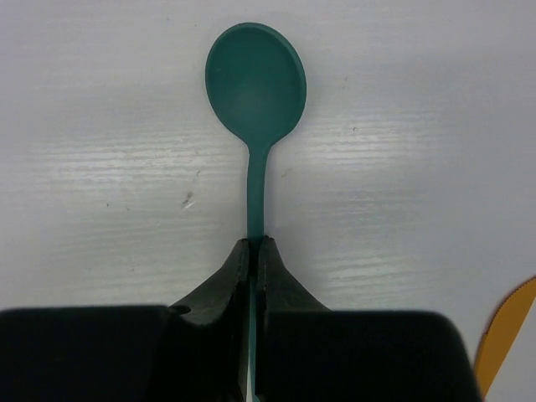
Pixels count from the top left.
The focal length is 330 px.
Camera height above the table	14cm.
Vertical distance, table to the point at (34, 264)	0cm.
